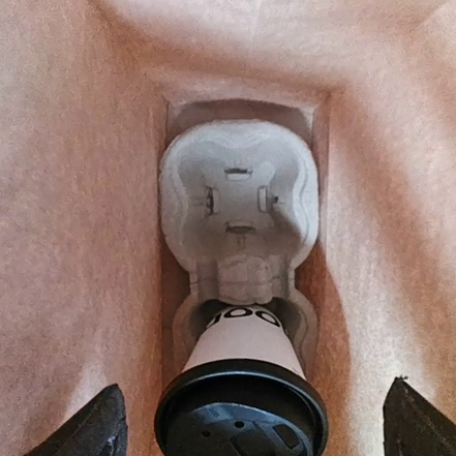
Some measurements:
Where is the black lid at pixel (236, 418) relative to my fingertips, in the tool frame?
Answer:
left: 8 millimetres / down: 46 millimetres / forward: 26 millimetres
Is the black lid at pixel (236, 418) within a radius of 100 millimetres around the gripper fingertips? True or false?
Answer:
true
